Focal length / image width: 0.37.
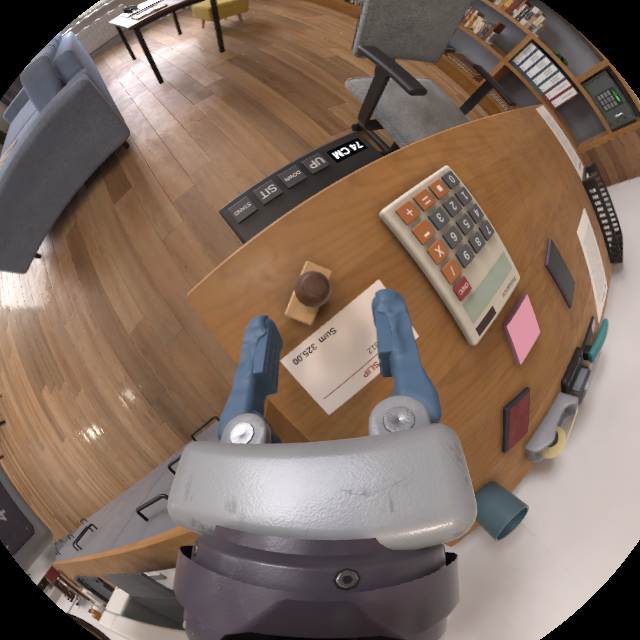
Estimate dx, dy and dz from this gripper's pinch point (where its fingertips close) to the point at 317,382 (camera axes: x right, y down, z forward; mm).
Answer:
(-5, 61, 102)

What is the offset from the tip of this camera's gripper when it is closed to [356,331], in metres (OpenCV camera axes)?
(0.033, 0.011, 0.105)

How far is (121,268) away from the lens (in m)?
0.837

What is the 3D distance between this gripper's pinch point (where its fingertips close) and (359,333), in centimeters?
11.2

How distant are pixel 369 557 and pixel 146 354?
1182 mm

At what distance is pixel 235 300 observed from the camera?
0.698ft

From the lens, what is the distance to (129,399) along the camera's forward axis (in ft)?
2.819

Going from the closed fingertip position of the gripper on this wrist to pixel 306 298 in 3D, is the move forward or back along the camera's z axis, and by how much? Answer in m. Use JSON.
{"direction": "forward", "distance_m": 0.034}

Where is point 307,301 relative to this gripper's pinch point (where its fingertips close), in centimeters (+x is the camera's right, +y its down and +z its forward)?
(-1.1, -1.3, 3.6)

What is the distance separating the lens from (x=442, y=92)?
54.2 centimetres

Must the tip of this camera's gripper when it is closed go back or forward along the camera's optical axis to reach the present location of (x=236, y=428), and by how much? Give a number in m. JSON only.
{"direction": "back", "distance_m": 0.053}

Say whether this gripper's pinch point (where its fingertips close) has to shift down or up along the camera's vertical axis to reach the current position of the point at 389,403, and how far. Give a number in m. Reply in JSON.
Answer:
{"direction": "down", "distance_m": 0.025}

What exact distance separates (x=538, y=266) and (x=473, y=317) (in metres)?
0.220

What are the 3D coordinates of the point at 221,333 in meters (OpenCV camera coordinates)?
(-0.095, 0.013, 0.212)

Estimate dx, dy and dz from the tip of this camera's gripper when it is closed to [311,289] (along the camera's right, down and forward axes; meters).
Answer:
(-0.008, -0.021, 0.033)

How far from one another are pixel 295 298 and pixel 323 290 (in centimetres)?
4.9

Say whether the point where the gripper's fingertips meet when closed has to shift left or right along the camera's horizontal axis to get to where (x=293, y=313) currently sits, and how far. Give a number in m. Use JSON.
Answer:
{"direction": "left", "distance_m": 0.025}

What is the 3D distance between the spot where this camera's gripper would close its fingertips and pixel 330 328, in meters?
0.102

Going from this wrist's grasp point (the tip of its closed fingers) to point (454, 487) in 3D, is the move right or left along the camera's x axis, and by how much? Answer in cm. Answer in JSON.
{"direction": "right", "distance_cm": 2.2}

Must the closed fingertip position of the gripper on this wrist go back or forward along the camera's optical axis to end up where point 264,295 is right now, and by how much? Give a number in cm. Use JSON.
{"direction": "forward", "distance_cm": 9.3}
